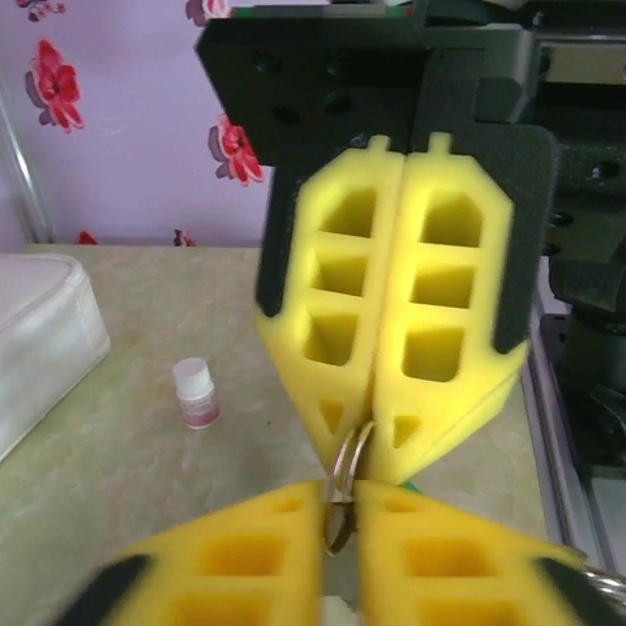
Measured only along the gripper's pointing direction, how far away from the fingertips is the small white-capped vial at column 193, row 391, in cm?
23.6
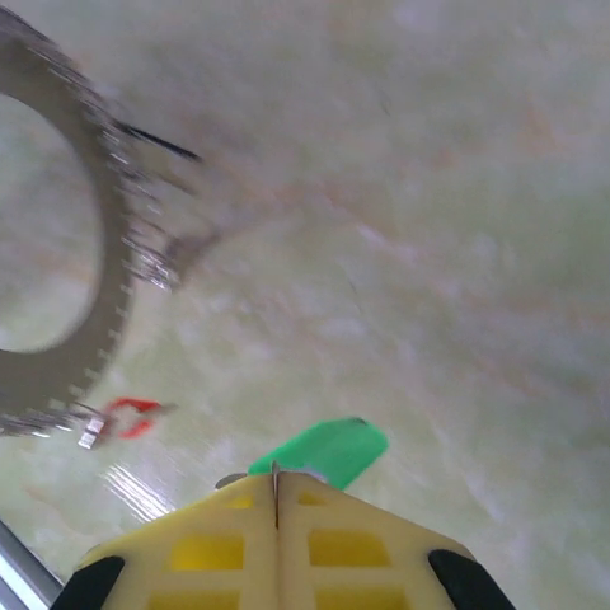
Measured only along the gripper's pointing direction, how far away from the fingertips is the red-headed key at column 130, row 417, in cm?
16.6
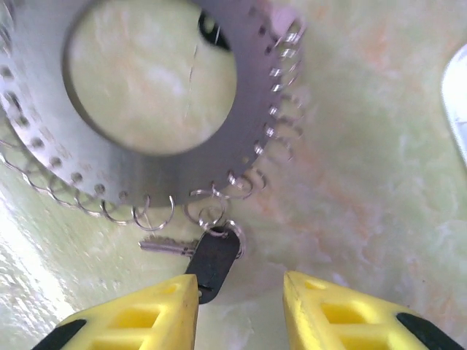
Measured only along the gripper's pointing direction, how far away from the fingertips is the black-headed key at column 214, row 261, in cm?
4.9
